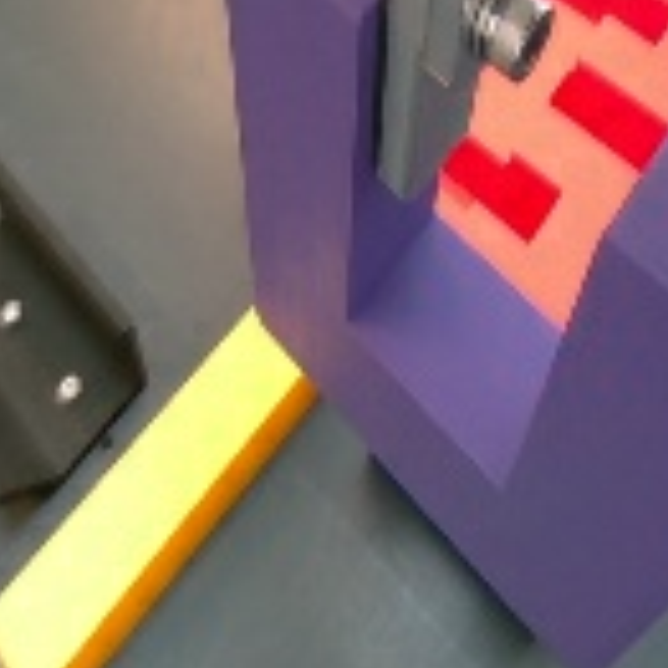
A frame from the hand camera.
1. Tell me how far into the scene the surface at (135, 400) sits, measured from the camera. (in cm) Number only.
41.7
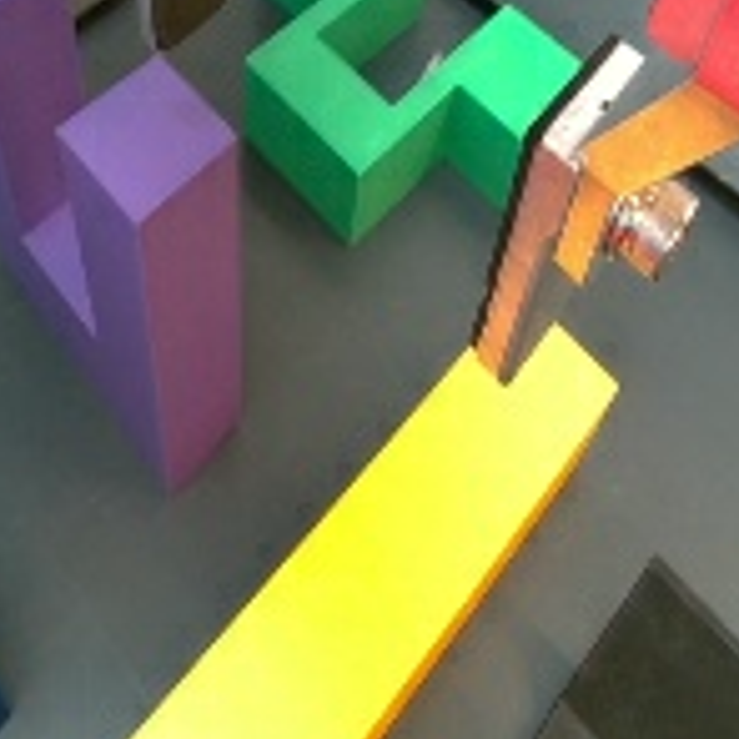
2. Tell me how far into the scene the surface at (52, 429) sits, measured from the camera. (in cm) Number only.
25.1
